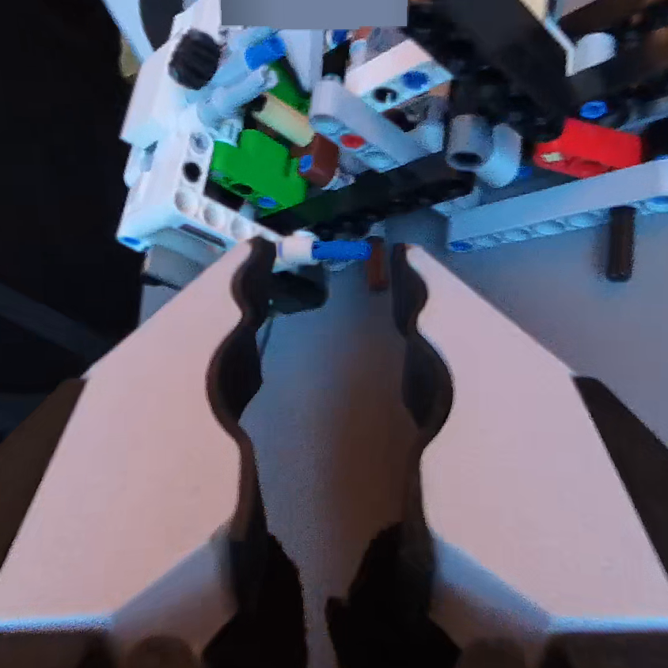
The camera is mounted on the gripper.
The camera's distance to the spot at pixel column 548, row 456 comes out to 81 mm.
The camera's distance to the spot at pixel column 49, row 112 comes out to 313 mm.
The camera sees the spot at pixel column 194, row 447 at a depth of 83 mm.
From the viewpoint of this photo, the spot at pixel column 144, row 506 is 75 mm away.
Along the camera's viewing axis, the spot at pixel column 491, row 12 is 95 mm out.
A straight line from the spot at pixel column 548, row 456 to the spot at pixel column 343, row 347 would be 109 mm long.
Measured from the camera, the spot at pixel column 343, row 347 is 187 mm away.
